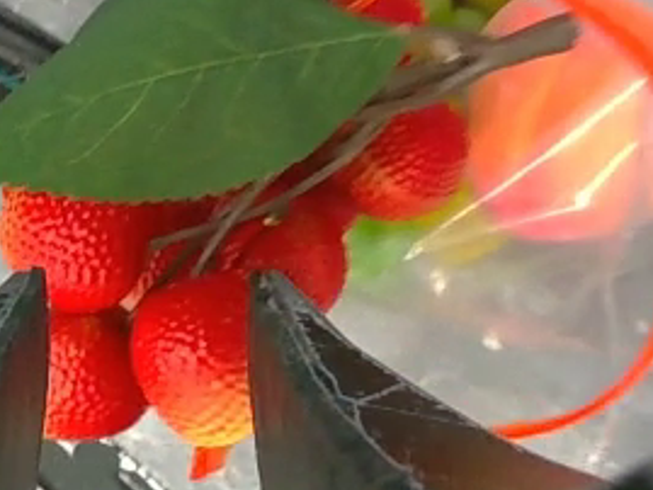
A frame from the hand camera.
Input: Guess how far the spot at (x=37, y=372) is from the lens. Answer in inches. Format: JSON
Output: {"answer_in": 4.9}
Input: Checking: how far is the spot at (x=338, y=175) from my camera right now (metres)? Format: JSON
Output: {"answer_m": 0.236}
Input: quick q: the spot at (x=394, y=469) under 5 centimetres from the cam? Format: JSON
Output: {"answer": false}
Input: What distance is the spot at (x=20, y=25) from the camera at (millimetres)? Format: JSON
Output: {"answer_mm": 206}
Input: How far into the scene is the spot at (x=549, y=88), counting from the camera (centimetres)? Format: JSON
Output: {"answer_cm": 28.2}
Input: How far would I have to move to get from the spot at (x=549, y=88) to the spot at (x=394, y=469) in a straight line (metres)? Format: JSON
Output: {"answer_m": 0.221}
